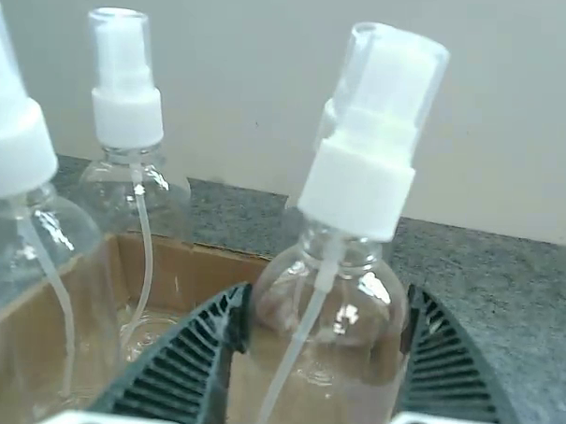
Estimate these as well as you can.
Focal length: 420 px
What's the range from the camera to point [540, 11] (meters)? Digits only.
0.261
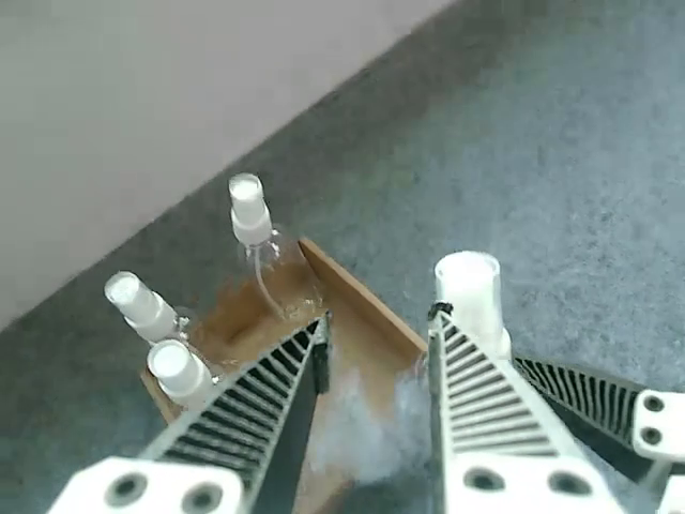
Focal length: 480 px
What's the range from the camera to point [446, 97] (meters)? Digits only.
0.481
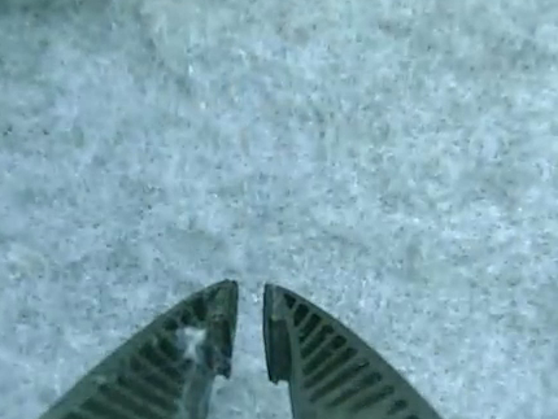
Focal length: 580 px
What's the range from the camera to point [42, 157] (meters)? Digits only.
0.141
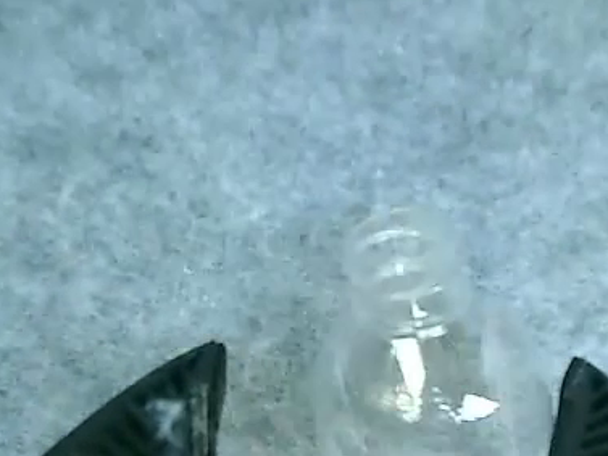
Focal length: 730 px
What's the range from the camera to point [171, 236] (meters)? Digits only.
0.138
